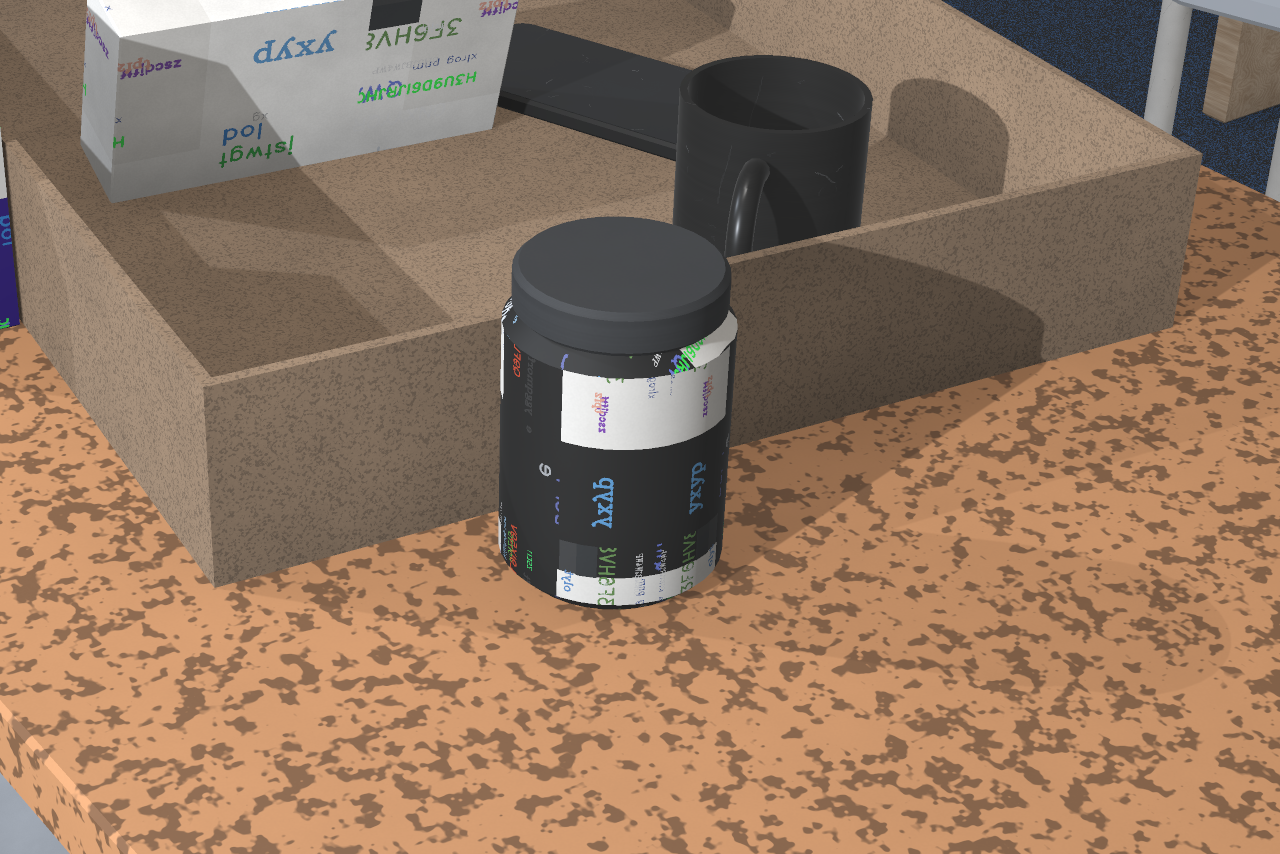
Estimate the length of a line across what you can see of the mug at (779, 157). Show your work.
Physical size ≈ 7.2 cm
Endpoints: (676, 152), (866, 162)
Size in the image = √((866 − 676)² + (162 − 152)²) = 190 px
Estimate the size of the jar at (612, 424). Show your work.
Physical size ≈ 12.5 cm
Endpoints: (600, 608), (626, 217)
Size in the image = √((626 − 600)² + (608 − 217)²) = 392 px
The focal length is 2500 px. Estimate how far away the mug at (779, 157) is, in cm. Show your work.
Depth = focal length × physical size / size in the image = 2500 × 7.2 / 190 = 94.7 cm
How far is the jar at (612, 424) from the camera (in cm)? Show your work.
Depth = focal length × physical size / size in the image = 2500 × 12.5 / 392 = 79.7 cm
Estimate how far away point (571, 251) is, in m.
0.78
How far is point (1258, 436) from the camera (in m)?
0.91
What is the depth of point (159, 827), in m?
0.70
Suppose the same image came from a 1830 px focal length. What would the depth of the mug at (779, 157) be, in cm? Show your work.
Depth = focal length × physical size / size in the image = 1830 × 7.2 / 190 = 69.3 cm
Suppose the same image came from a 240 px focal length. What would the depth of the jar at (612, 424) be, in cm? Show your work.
Depth = focal length × physical size / size in the image = 240 × 12.5 / 392 = 7.7 cm
